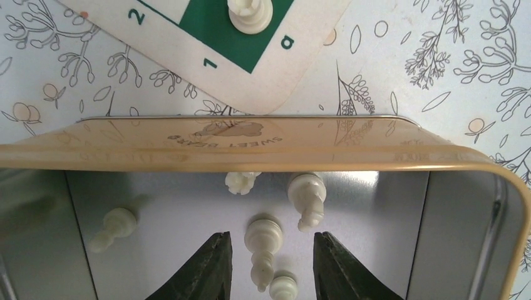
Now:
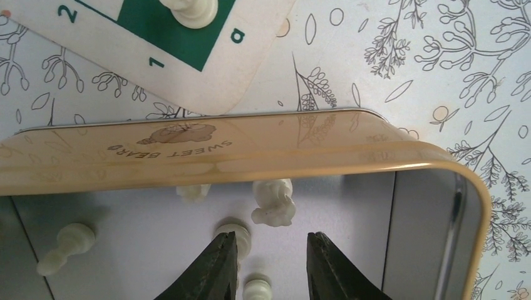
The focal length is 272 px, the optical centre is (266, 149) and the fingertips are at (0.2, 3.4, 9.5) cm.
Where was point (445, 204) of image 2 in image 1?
[482, 212]
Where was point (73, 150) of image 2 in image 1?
[124, 138]
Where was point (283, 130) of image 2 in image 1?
[322, 132]
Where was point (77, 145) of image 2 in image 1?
[129, 135]
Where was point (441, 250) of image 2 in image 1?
[474, 265]
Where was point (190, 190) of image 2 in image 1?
[237, 181]
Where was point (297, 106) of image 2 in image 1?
[336, 111]
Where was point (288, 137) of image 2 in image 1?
[326, 138]
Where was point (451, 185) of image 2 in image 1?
[490, 190]
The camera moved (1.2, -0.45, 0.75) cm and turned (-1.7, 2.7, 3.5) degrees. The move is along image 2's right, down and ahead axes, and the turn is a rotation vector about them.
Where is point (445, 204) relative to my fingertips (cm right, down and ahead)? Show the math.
Same point in image 1: (482, 212)
Lens distortion: small
Corrected for the turn = (482, 212) rotated by (1.7, -2.7, -3.5) degrees = (464, 189)
Parallax in x = 464 - 445 = 19 px
Pixels from centre = 464 - 266 = 198 px
Depth = (focal length * move right - pixels from centre * move ahead) / parallax = (272 * 1.2 - 198 * 0.75) / 19 = (326.4 - 148.5) / 19 = 177.9 / 19 = 9.4 cm
Right of the camera = (x - centre x) * depth / focal length = (445 - 266) * 9.4 / 272 = 6.2 cm
Down from the camera = (y - centre y) * depth / focal length = (204 - 149) * 9.4 / 272 = 1.9 cm
Offset = (right, down, depth) - fingertips = (6.2, 1.9, 9.4) - (0.2, 3.4, 9.5) = (6.0, -1.5, -0.1) cm
Is that point where the fingertips would close? no
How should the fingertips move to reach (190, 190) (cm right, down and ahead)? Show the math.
Same point in image 1: (237, 181)
Lens distortion: small
Corrected for the turn = (237, 181) rotated by (1.7, -2.7, -3.5) degrees = (226, 175)
Parallax in x = 226 - 190 = 36 px
Pixels from centre = 226 - 266 = -40 px
Depth = (focal length * move right - pixels from centre * move ahead) / parallax = (272 * 1.2 - (-40) * 0.75) / 36 = (326.4 - (-30)) / 36 = 356.4 / 36 = 9.9 cm
Right of the camera = (x - centre x) * depth / focal length = (190 - 266) * 9.9 / 272 = -2.8 cm
Down from the camera = (y - centre y) * depth / focal length = (190 - 149) * 9.9 / 272 = 1.5 cm
Offset = (right, down, depth) - fingertips = (-2.8, 1.5, 9.9) - (0.2, 3.4, 9.5) = (-3.0, -1.9, 0.4) cm
Is that point where the fingertips would close? maybe
